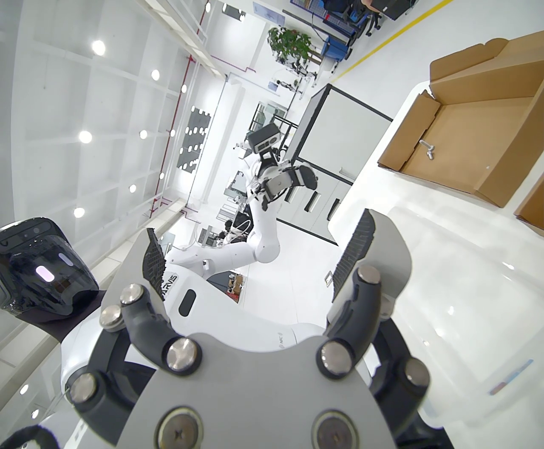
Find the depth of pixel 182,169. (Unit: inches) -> Depth: 236in.
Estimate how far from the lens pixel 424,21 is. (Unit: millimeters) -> 1926mm.
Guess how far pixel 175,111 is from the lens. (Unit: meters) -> 5.21m from the camera.
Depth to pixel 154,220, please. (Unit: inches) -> Roughly 240in from the viewpoint.
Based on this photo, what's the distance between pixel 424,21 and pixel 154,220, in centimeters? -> Close to 685cm.
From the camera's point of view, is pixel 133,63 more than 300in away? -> no
